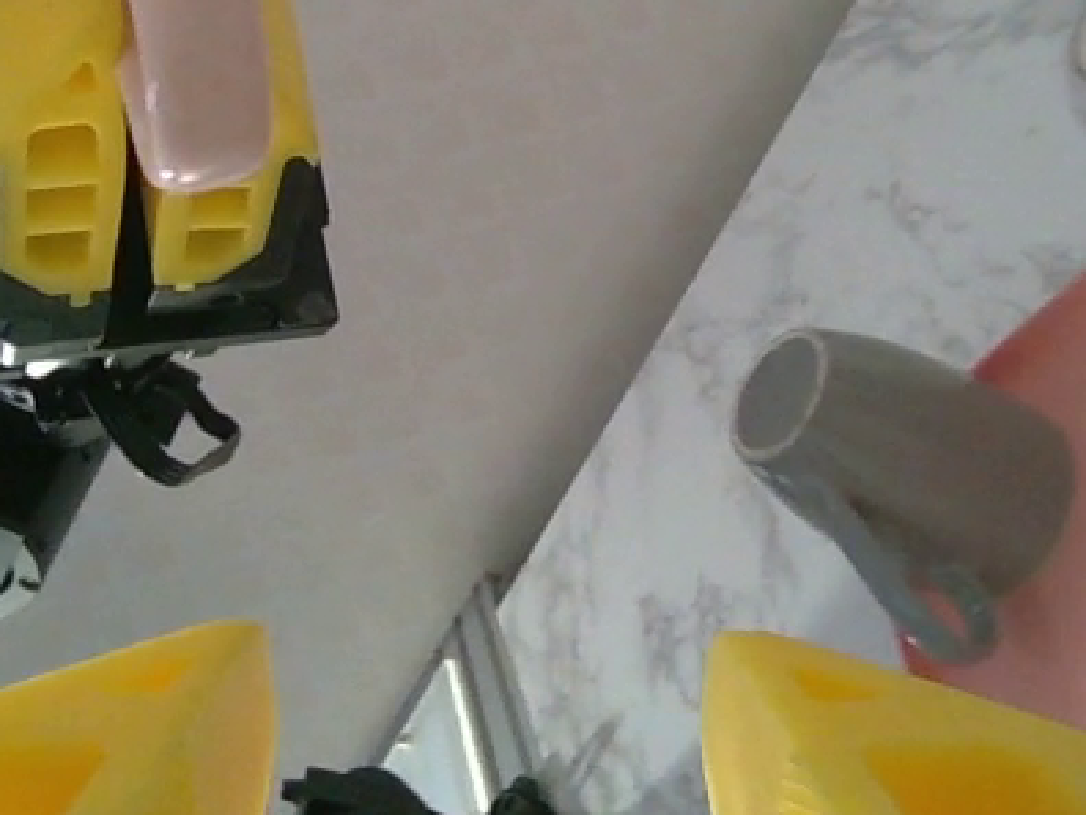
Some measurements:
Determine whether the mug located at (931, 473) is wider than 4cm. Reply YES or NO. -> YES
What is the longest dimension of the mug located at (931, 473)? (in centimetres) No need to be exact. -> 12cm
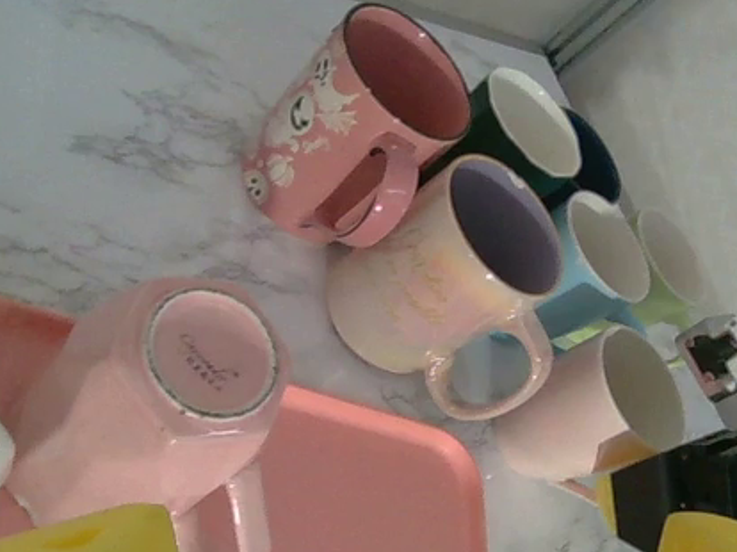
What is the longest dimension of the pink mug located at (337, 118)? (in centimetres) No need to be exact. -> 14cm
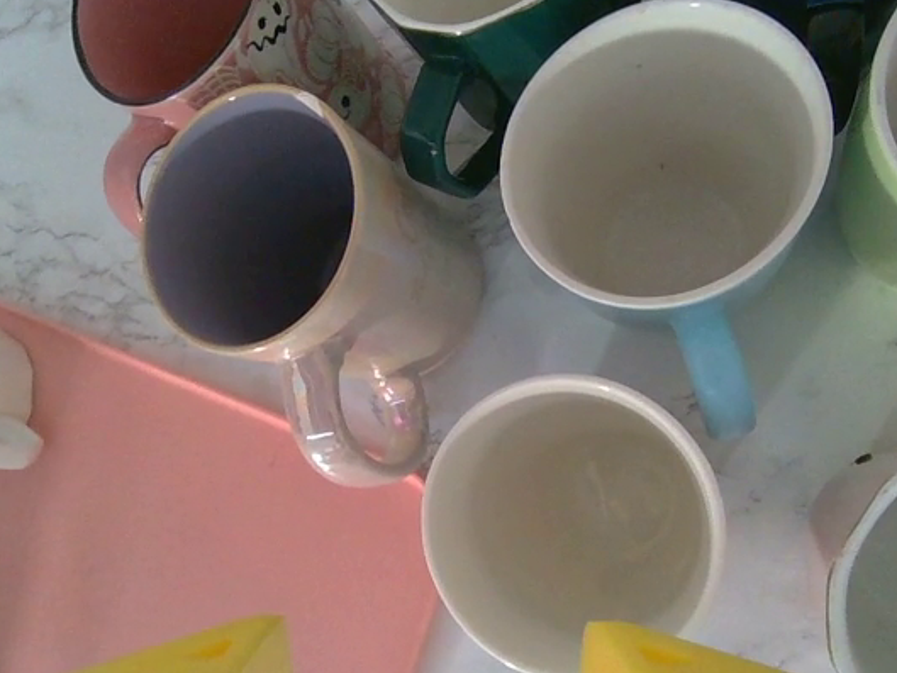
What is the longest dimension of the handle located at (706, 336)? (in centimetres) No need to be exact. -> 4cm
